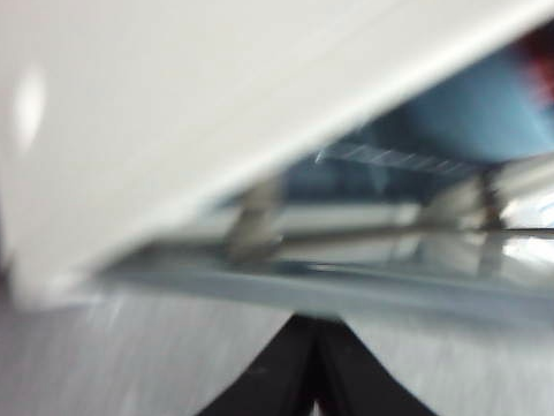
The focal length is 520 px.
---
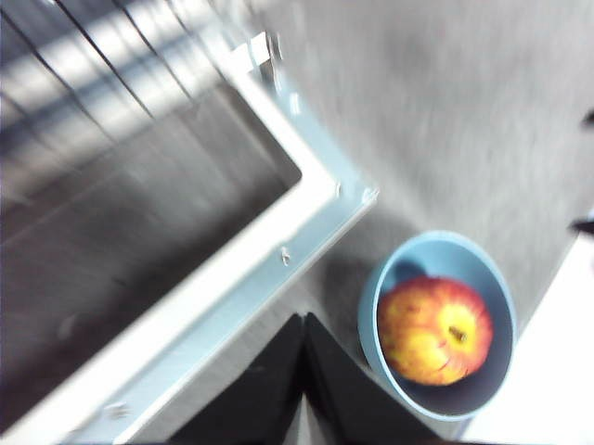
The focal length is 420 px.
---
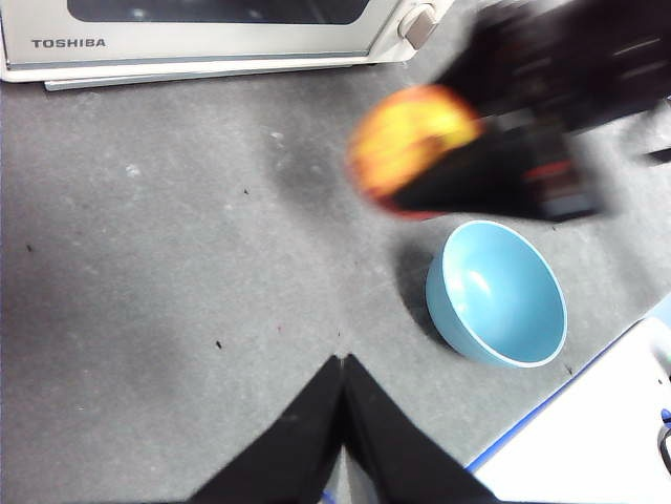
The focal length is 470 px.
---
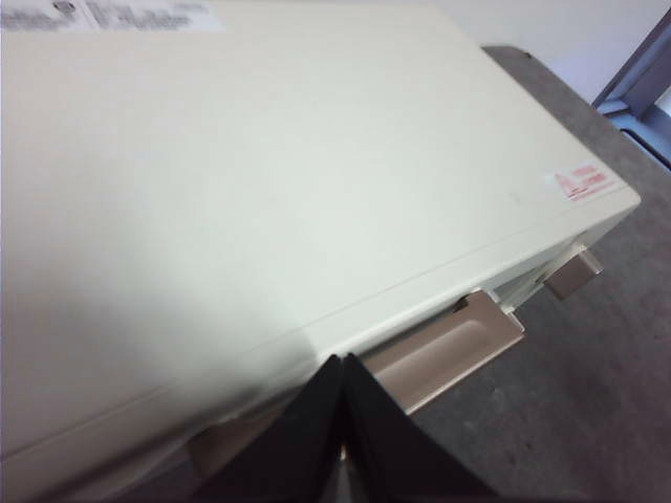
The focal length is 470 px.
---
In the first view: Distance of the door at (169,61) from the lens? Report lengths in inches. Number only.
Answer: 5.1
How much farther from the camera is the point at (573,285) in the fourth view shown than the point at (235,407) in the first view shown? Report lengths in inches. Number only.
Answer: 8.8
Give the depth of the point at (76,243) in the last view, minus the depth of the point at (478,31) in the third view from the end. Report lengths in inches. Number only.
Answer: -11.5
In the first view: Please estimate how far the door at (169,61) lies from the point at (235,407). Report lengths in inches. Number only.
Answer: 3.3
